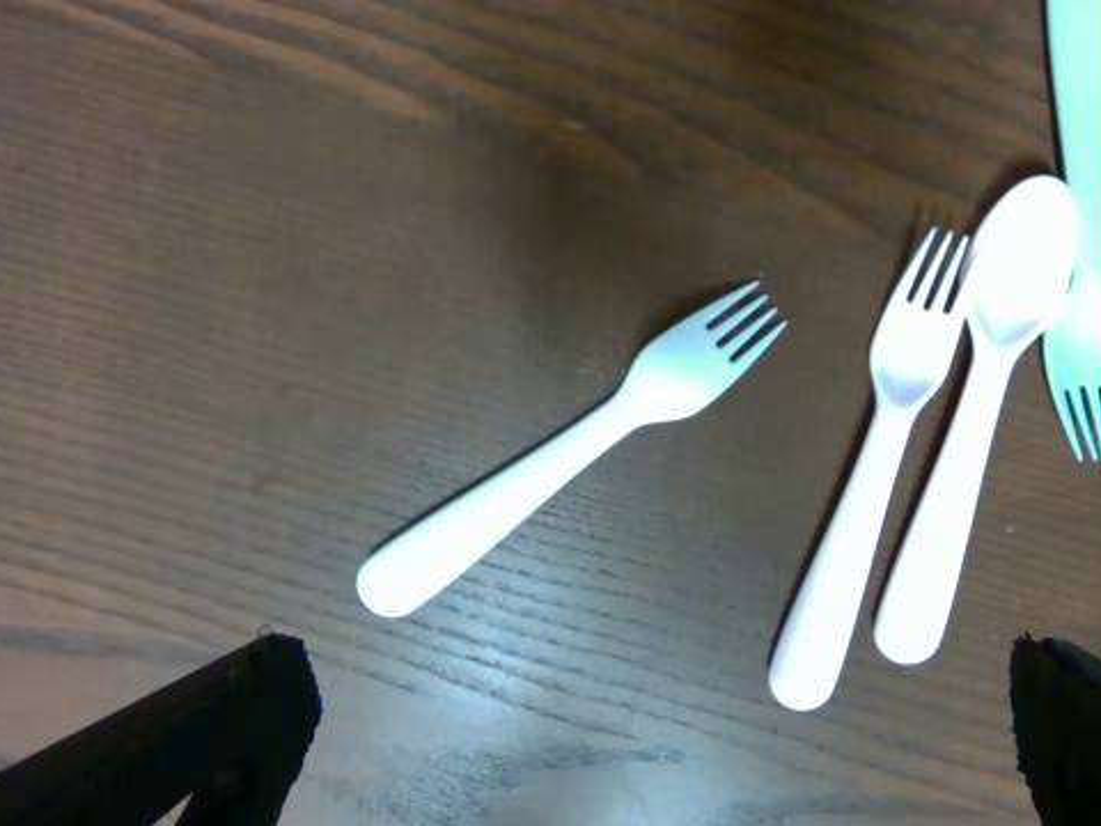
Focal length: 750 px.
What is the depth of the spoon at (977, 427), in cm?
23.9
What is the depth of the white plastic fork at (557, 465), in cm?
23.9
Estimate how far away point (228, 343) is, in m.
0.229
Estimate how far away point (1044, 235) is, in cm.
23.0
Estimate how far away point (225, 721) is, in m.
0.077
